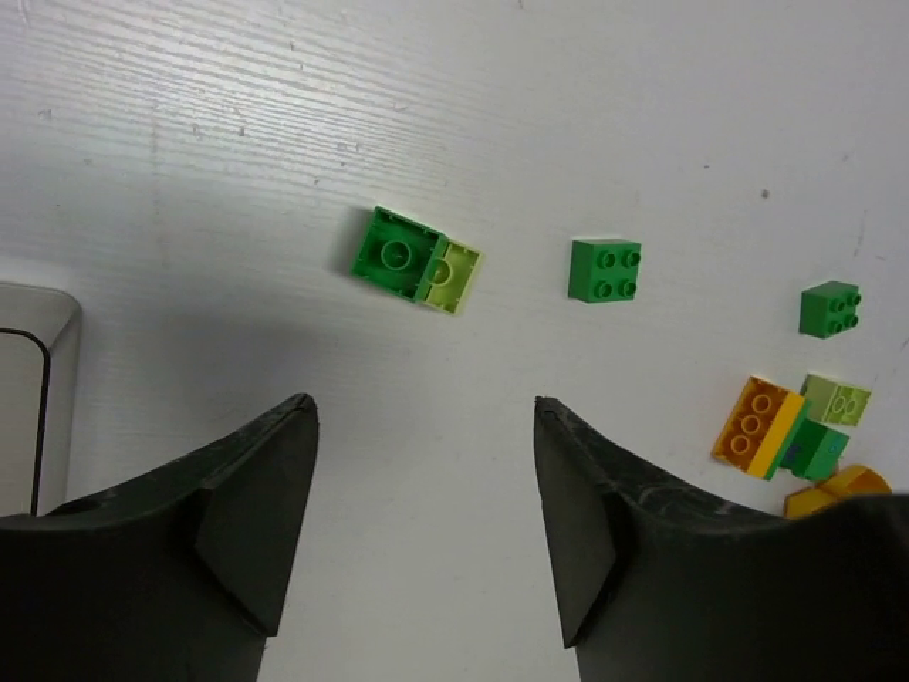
**Question:** Which is nearer the left edge of the frame, the square green brick at pixel (607, 272) or the dark green brick at pixel (395, 255)?
[1] the square green brick
[2] the dark green brick
**Answer:** 2

**Question:** Sliding the yellow-green brick at pixel (452, 277) away from the square green brick at pixel (607, 272)? Push it right or left, as the camera sees it?
[1] right
[2] left
**Answer:** 2

